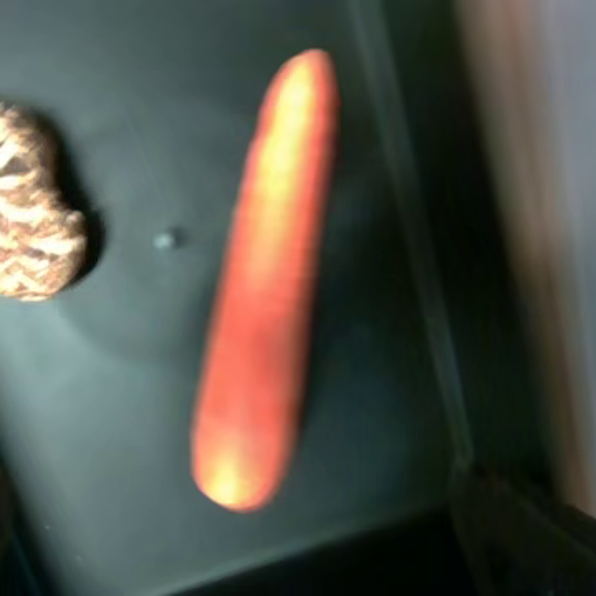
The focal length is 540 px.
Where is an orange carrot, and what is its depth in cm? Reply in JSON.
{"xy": [250, 396], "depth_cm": 18.0}
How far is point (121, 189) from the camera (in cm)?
17.3
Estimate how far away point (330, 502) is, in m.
0.197
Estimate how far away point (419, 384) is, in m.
0.197
